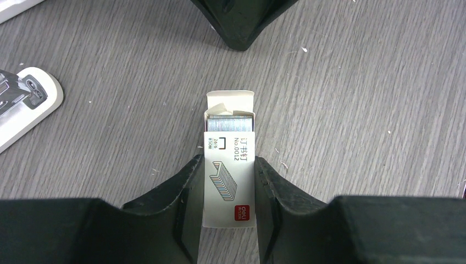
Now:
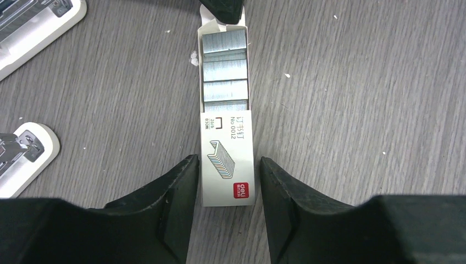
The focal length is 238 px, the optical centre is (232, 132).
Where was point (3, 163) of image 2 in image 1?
[2, 102]
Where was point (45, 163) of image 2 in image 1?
[46, 112]
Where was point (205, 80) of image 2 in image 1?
moved
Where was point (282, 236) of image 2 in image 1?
on the gripper
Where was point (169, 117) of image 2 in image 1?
[184, 79]
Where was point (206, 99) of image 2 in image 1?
moved
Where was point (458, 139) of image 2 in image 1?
[456, 125]
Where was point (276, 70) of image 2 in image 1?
[294, 43]
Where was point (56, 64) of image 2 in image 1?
[68, 12]
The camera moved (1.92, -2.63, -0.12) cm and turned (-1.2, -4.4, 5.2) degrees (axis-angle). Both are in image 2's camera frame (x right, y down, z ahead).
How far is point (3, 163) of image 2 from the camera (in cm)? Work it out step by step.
In image 1: (2, 102)
Lens distortion: small
With the camera's turn undone = (2, 102) rotated by (1.2, 4.4, -5.2) degrees = (33, 118)
Parallax in y = 118 - 163 = -45 px
Pixels from centre = 118 - 132 = -14 px
Depth = (focal length * move down - pixels from centre * move ahead) / parallax = (238 * (-2.63) - (-14) * (-0.12)) / (-45) = (-625.94 - 1.68) / (-45) = -627.62 / (-45) = 13.9 cm
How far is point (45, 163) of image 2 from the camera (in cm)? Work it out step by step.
In image 1: (46, 112)
Lens distortion: small
With the camera's turn undone = (46, 112) rotated by (1.2, 4.4, -5.2) degrees = (72, 123)
Parallax in y = 123 - 163 = -40 px
Pixels from centre = 123 - 132 = -9 px
Depth = (focal length * move down - pixels from centre * move ahead) / parallax = (238 * (-2.63) - (-9) * (-0.12)) / (-40) = (-625.94 - 1.08) / (-40) = -627.02 / (-40) = 15.7 cm
